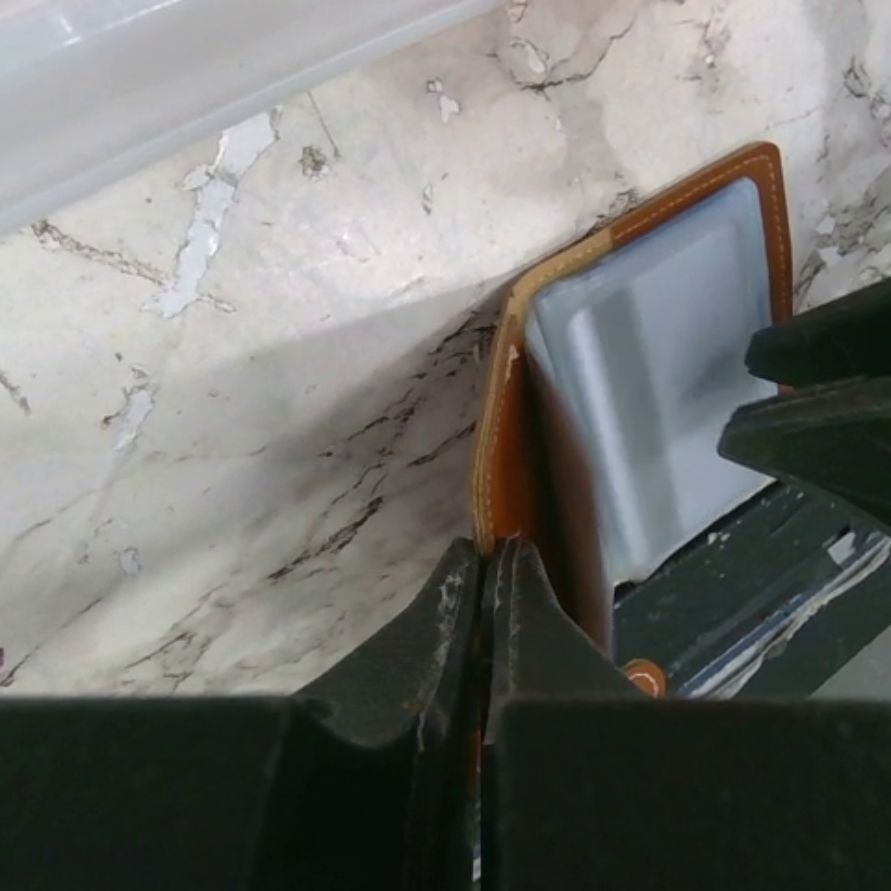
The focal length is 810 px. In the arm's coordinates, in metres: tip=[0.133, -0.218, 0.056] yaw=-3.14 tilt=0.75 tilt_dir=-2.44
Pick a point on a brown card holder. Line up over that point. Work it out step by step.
Brown card holder: pixel (533, 505)
Going straight down, the gripper lands at: (379, 469)
Gap right in the picture ~ 0.034 m
Gap up in the picture ~ -0.013 m
Picture right, in the arm's axes = (cos(yaw), sin(yaw)) = (cos(-3.14), sin(-3.14)) = (-1.000, -0.002)
Picture up, in the arm's axes = (-sin(yaw), cos(yaw)) = (0.002, -1.000)
Move = gap right * picture right + gap up * picture up = 0.034 * (-1.000, -0.002) + (-0.013) * (0.002, -1.000) = (-0.034, 0.013) m
Target = tip + move = (0.133, -0.218) + (-0.034, 0.013) = (0.099, -0.205) m
Length of the move = sqrt((-0.034)**2 + 0.013**2) = 0.036 m
Already lined up (within 0.02 m)? 0.036 >= 0.02, so no
